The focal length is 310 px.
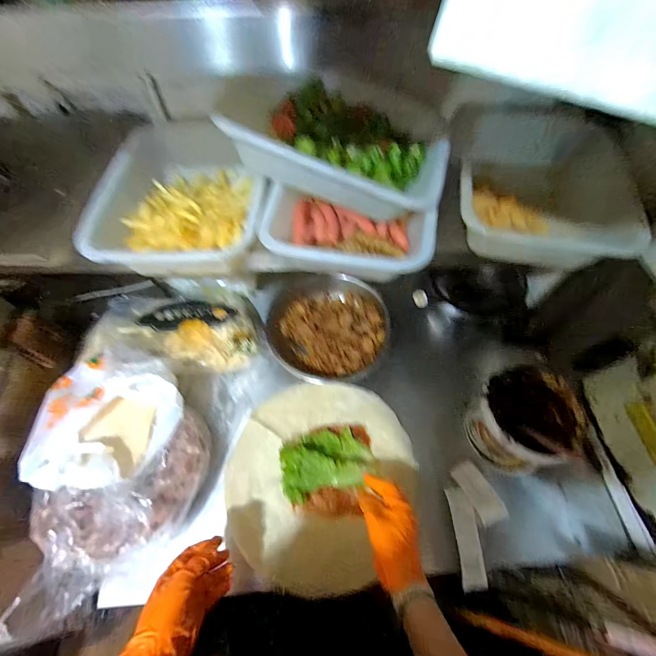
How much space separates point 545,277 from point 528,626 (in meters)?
0.903

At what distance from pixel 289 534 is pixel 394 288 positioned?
0.620 metres

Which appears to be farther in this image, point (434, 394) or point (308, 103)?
point (434, 394)

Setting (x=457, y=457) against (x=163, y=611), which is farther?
(x=457, y=457)

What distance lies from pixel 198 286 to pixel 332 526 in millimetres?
659

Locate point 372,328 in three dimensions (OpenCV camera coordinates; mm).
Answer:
(111, 2, 777)

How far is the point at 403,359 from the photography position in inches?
34.24

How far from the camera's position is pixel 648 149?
1.539ft

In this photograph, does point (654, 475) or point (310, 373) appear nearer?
point (654, 475)

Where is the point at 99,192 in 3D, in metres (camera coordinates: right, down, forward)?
(-0.349, -0.207, 0.474)

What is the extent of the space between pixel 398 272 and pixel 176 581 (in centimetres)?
50.8

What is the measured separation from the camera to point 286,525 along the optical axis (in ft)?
1.944

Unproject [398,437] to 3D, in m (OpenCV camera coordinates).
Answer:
(0.148, 0.231, 0.655)

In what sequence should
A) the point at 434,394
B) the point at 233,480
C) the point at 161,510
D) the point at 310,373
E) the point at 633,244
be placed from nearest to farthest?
1. the point at 633,244
2. the point at 161,510
3. the point at 233,480
4. the point at 310,373
5. the point at 434,394

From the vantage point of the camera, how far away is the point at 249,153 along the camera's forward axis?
474 mm

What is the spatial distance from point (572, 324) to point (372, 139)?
1.857 feet

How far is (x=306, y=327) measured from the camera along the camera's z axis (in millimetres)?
786

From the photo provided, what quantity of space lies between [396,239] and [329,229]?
0.109 metres

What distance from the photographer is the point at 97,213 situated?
461 millimetres

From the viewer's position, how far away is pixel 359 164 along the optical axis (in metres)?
0.495

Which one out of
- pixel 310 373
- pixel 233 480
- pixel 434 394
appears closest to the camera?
pixel 233 480

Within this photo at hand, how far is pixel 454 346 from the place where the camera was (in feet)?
2.662

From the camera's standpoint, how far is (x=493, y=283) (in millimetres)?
849
